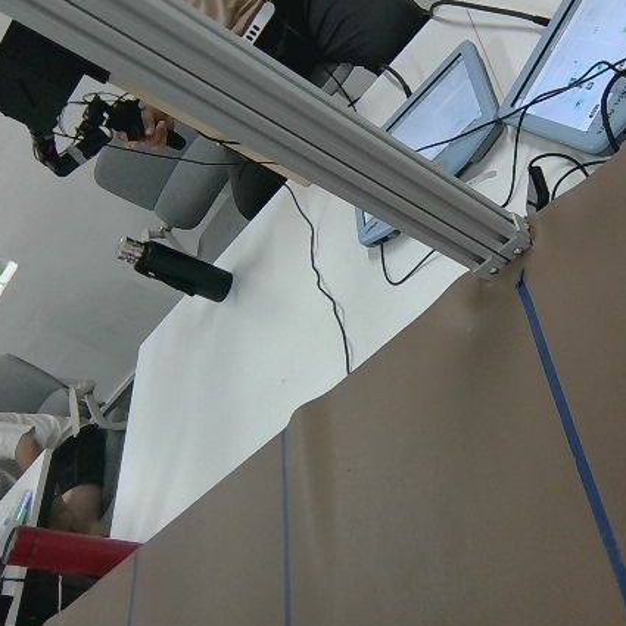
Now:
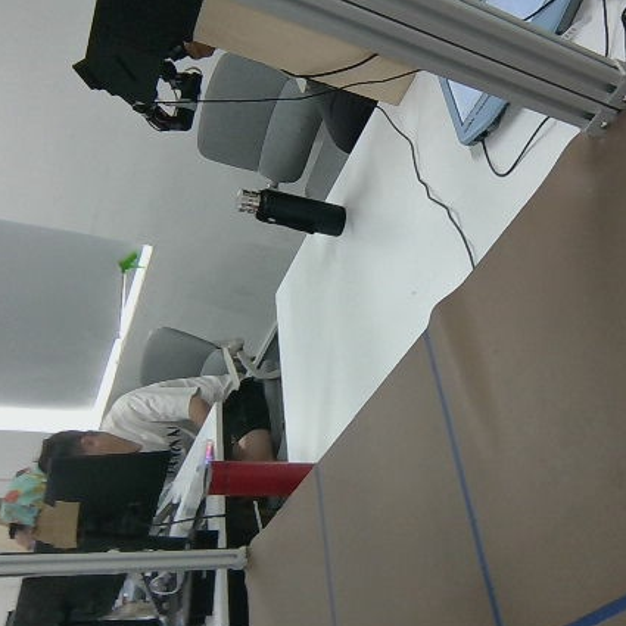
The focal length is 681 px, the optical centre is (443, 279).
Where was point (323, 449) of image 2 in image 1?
[149, 533]
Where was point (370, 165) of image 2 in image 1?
[267, 238]
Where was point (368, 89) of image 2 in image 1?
[280, 166]
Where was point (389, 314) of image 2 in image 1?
[253, 397]
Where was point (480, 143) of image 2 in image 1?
[379, 247]
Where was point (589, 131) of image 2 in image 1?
[478, 273]
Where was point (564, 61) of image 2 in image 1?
[463, 207]
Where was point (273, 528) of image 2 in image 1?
[73, 611]
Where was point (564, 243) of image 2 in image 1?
[435, 375]
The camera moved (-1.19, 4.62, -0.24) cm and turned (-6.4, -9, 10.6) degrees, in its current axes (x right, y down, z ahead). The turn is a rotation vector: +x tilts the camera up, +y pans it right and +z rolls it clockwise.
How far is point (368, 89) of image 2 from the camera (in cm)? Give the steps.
Same point in image 1: (280, 166)
Lens distortion: small
Without the rotation = (280, 166) rotated by (6.4, 9, -10.6) degrees = (362, 113)
Shift in y = 113 - 89 = 24 px
Pixels from centre = 113 - 279 = -166 px
Depth = (focal length × move down - pixels from centre × move ahead) / shift = (681 × 4.62 - (-166) × (-0.24)) / 24 = (3146.22 - 39.84) / 24 = 3106.38 / 24 = 129.4 cm
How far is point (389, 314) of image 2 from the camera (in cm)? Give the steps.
Same point in image 1: (253, 397)
Lens distortion: small
Without the rotation = (253, 397) rotated by (6.4, 9, -10.6) degrees = (383, 340)
Shift in y = 340 - 314 = 26 px
Pixels from centre = 340 - 279 = 61 px
Depth = (focal length × move down - pixels from centre × move ahead) / shift = (681 × 4.62 - 61 × (-0.24)) / 26 = (3146.22 - (-14.64)) / 26 = 3160.86 / 26 = 121.6 cm
